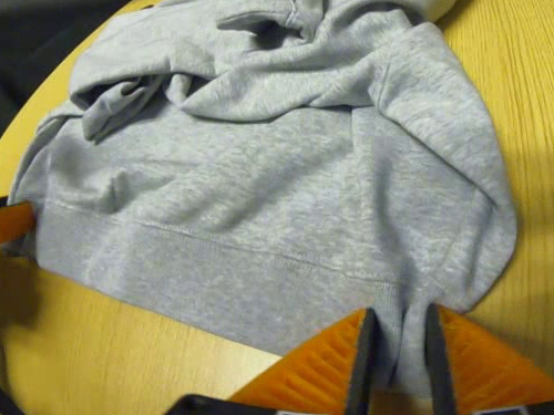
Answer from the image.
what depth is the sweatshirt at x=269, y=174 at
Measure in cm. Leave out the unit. 19.4
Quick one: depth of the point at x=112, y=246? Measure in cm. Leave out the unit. 21.7
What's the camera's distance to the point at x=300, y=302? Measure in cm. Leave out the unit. 15.8
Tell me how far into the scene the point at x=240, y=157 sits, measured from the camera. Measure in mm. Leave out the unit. 205
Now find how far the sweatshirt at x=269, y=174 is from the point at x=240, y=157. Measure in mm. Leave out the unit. 23
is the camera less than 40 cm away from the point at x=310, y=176 yes
